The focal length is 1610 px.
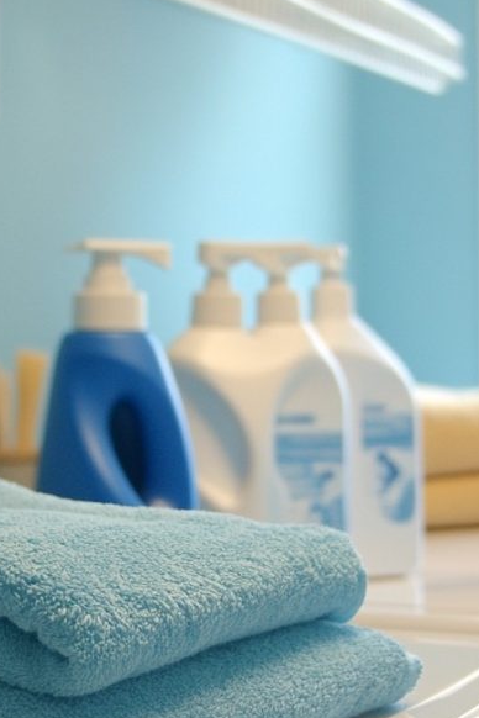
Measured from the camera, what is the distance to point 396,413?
139 centimetres

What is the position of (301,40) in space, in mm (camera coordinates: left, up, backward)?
(-68, 349, -1771)

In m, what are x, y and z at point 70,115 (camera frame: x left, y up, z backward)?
(0.17, 0.24, -1.61)

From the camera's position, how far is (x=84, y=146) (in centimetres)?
164

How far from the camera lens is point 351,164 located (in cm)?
249

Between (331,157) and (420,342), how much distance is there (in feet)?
1.07

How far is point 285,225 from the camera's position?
7.25 feet

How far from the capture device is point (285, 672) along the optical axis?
783 millimetres

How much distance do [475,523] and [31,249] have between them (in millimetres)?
522

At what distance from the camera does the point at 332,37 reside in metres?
1.84

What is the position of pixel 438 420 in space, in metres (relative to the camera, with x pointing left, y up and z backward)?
(-0.20, -0.06, -1.61)

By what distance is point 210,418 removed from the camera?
1.27m

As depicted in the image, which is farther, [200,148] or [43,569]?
[200,148]

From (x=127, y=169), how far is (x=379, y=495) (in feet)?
1.78

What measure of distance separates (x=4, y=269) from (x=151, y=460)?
0.38 metres

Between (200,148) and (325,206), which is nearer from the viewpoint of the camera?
(200,148)

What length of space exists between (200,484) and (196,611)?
22.4 inches

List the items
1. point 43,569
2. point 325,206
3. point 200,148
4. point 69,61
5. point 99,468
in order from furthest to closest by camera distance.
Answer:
point 325,206 > point 200,148 > point 69,61 > point 99,468 > point 43,569

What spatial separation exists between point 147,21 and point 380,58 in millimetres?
359

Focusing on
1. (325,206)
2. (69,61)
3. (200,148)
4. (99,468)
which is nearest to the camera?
(99,468)

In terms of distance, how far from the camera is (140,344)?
3.92 feet

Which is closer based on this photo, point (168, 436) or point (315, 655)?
point (315, 655)

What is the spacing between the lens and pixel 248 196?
2.08m
